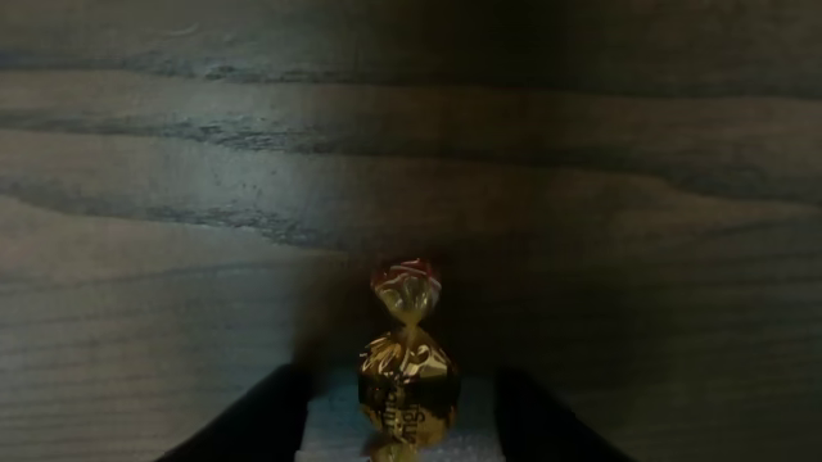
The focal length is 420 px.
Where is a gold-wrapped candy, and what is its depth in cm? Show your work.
Position in the image: (409, 380)
Endpoints: (359, 371), (444, 353)
Span in pixels = √((444 - 359)² + (371 - 353)²) = 87 px
Physical span ≈ 1.8 cm
Distance from the camera = focal length × physical span / span in pixels = 420 × 1.8 / 87 = 8.7 cm
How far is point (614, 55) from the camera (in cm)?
8.2
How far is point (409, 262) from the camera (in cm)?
8.8
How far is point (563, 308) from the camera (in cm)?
9.3
